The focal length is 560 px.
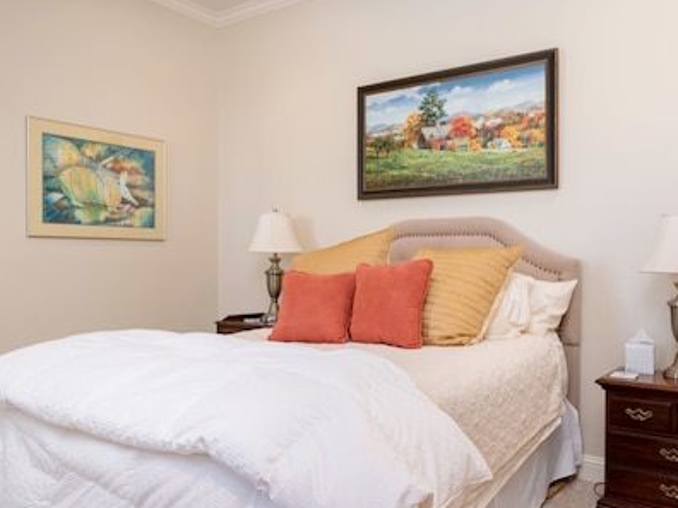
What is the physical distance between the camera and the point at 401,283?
259 cm

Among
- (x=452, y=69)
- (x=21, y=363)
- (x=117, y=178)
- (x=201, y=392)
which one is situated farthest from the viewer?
(x=117, y=178)

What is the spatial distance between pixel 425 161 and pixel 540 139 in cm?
71

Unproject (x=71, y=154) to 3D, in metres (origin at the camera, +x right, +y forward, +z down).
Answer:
(-1.61, 3.69, -0.60)

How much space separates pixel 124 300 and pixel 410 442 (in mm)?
3078

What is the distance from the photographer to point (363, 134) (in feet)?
11.9

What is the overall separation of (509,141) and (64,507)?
252 cm

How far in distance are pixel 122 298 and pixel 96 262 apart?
0.29 meters

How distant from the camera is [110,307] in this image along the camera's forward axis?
3.86 metres

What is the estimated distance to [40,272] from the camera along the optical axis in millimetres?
3552

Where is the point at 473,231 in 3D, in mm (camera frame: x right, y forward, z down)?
(756, 3087, -124)

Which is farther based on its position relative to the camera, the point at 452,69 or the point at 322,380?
the point at 452,69

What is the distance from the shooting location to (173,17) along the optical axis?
4229 mm

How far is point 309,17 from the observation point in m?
3.94

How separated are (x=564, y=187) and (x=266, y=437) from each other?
2.22m

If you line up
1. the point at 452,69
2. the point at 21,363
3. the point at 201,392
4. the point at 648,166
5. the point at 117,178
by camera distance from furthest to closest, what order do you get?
the point at 117,178, the point at 452,69, the point at 648,166, the point at 21,363, the point at 201,392

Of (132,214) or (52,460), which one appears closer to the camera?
(52,460)

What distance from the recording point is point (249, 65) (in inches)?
169

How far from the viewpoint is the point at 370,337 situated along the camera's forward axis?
8.39 ft

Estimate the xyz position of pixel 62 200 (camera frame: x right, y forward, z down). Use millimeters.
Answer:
(-1645, 3645, -318)

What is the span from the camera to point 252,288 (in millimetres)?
4310

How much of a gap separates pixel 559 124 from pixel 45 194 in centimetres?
297

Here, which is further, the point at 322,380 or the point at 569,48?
the point at 569,48
